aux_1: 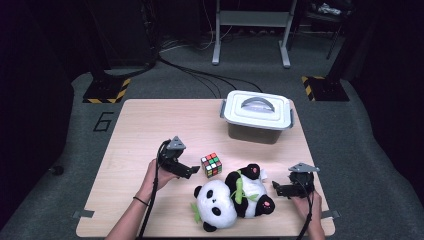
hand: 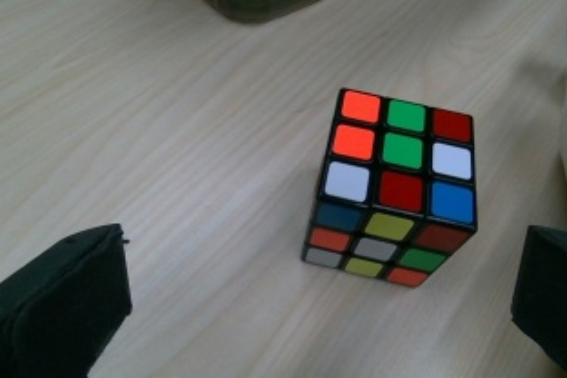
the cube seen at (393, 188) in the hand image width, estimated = 5.6 centimeters.
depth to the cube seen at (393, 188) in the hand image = 14.0 centimeters.
